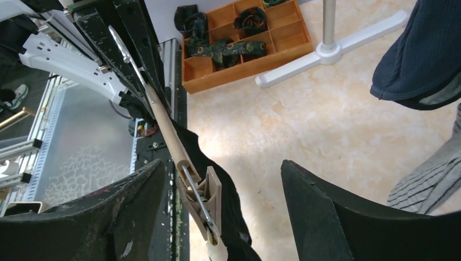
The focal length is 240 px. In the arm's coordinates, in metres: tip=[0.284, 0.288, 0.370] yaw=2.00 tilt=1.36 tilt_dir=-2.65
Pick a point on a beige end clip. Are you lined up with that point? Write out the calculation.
Beige end clip: pixel (210, 187)
Where the gripper would land, going straight down: (280, 224)
Offset right in the image ~ -0.014 m
Offset up in the image ~ -0.010 m (measured parallel to the ground, though from here the point appears above the landing spot)
Image right, in the arm's axes = (cos(yaw), sin(yaw)) = (cos(2.00), sin(2.00)) = (-0.416, 0.909)
Image up, in the arm's axes = (-sin(yaw), cos(yaw)) = (-0.909, -0.416)
Move = offset right * image right + offset up * image up = -0.014 * (-0.416, 0.909) + (-0.010) * (-0.909, -0.416) = (0.015, -0.009) m
New position = tip + move = (0.284, 0.288) + (0.015, -0.009) = (0.299, 0.279) m
Distance to move = sqrt(0.015**2 + (-0.009)**2) = 0.017 m
Lined up (within 0.02 m)? 0.017 < 0.02, so yes
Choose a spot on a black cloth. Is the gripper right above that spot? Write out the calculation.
Black cloth: pixel (418, 68)
Where the gripper would land, going straight down: (280, 224)
Offset right in the image ~ 0.129 m
Offset up in the image ~ 0.056 m
Image right, in the arm's axes = (cos(yaw), sin(yaw)) = (cos(2.00), sin(2.00)) = (-0.416, 0.909)
Image up, in the arm's axes = (-sin(yaw), cos(yaw)) = (-0.909, -0.416)
Move = offset right * image right + offset up * image up = 0.129 * (-0.416, 0.909) + 0.056 * (-0.909, -0.416) = (-0.105, 0.094) m
New position = tip + move = (0.284, 0.288) + (-0.105, 0.094) = (0.179, 0.382) m
Distance to move = sqrt((-0.105)**2 + 0.094**2) = 0.141 m
Lined up (within 0.02 m)? 0.141 >= 0.02, so no
